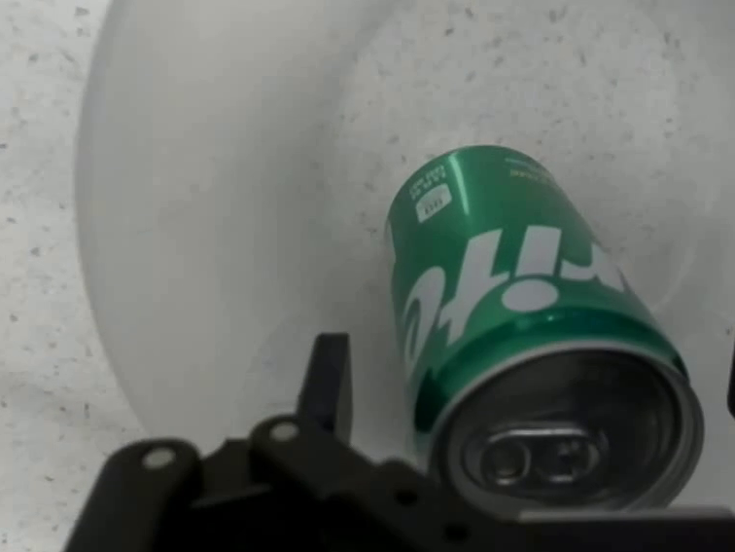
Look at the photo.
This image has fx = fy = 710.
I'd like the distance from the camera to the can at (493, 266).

approx. 14.8 centimetres

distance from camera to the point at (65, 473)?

approx. 26.3 centimetres

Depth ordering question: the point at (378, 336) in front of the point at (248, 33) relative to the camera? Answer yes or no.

no

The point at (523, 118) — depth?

approx. 21.0 centimetres

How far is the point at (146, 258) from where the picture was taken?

approx. 22.5 centimetres

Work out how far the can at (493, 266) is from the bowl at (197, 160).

approx. 10.3 centimetres

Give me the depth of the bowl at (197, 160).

approx. 21.1 centimetres

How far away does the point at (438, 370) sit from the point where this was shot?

approx. 13.6 centimetres

